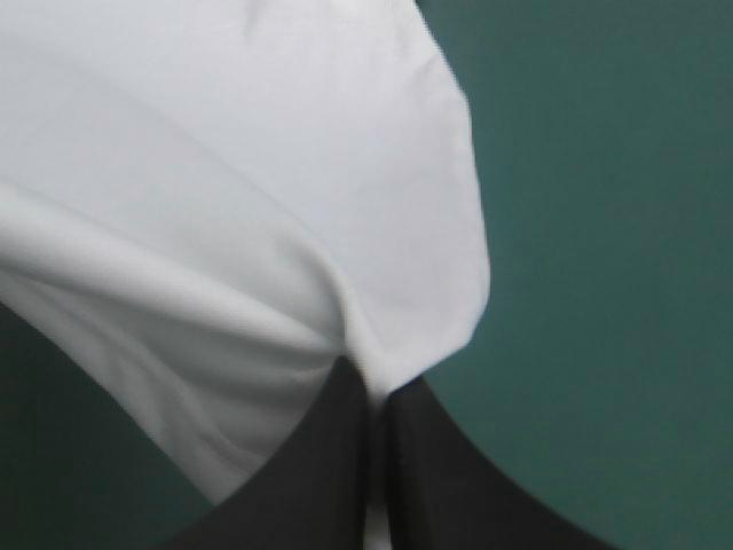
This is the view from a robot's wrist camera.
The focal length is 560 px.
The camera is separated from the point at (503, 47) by 36.8 centimeters.
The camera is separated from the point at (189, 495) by 30.2 centimeters.
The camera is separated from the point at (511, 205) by 35.1 centimeters.
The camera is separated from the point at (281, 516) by 6.6 centimeters.
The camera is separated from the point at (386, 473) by 10.5 centimeters.
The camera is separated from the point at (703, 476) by 33.8 centimeters.
